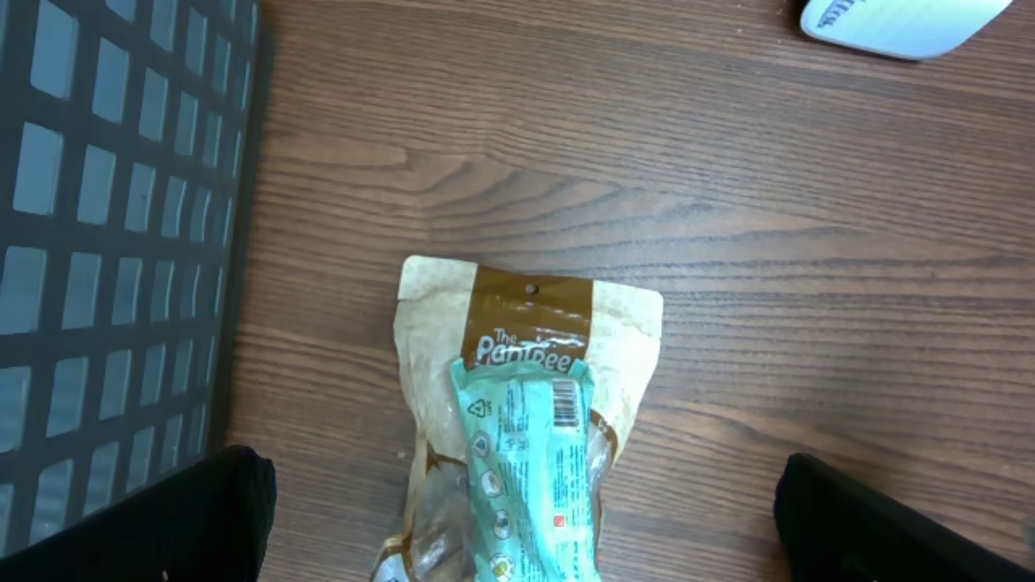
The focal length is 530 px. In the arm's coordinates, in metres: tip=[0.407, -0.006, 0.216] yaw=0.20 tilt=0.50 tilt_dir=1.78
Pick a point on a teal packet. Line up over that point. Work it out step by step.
Teal packet: at (523, 401)
Spot straight below the gripper: (519, 370)
Error right in the picture ~ 0.002 m
Error up in the picture ~ -0.015 m
Picture right, in the arm's axes = (cos(yaw), sin(yaw)) = (cos(0.20), sin(0.20)) = (0.980, 0.199)
Picture up, in the arm's axes = (-sin(yaw), cos(yaw)) = (-0.199, 0.980)
Move = error right * picture right + error up * picture up = 0.002 * (0.980, 0.199) + (-0.015) * (-0.199, 0.980) = (0.005, -0.014) m
Goal = tip + move = (0.407, -0.006) + (0.005, -0.014) = (0.412, -0.020) m
Length of the move = sqrt(0.005**2 + (-0.014)**2) = 0.015 m
Lined up to begin with (within 0.02 m)? 0.015 < 0.02, so yes
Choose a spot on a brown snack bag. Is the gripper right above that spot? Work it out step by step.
Brown snack bag: at (487, 316)
Spot straight below the gripper: (519, 370)
Error right in the picture ~ -0.018 m
Error up in the picture ~ 0.028 m
Picture right, in the arm's axes = (cos(yaw), sin(yaw)) = (cos(0.20), sin(0.20)) = (0.980, 0.199)
Picture up, in the arm's axes = (-sin(yaw), cos(yaw)) = (-0.199, 0.980)
Move = error right * picture right + error up * picture up = -0.018 * (0.980, 0.199) + 0.028 * (-0.199, 0.980) = (-0.023, 0.024) m
Goal = tip + move = (0.407, -0.006) + (-0.023, 0.024) = (0.384, 0.018) m
Length of the move = sqrt((-0.023)**2 + 0.024**2) = 0.033 m
Lined up (within 0.02 m)? 0.033 >= 0.02, so no
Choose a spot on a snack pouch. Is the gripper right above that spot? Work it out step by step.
Snack pouch: at (570, 328)
Spot straight below the gripper: (519, 370)
Error right in the picture ~ 0.028 m
Error up in the picture ~ 0.022 m
Picture right, in the arm's axes = (cos(yaw), sin(yaw)) = (cos(0.20), sin(0.20)) = (0.980, 0.199)
Picture up, in the arm's axes = (-sin(yaw), cos(yaw)) = (-0.199, 0.980)
Move = error right * picture right + error up * picture up = 0.028 * (0.980, 0.199) + 0.022 * (-0.199, 0.980) = (0.023, 0.027) m
Goal = tip + move = (0.407, -0.006) + (0.023, 0.027) = (0.430, 0.021) m
Length of the move = sqrt(0.023**2 + 0.027**2) = 0.035 m
Lined up (within 0.02 m)? 0.035 >= 0.02, so no
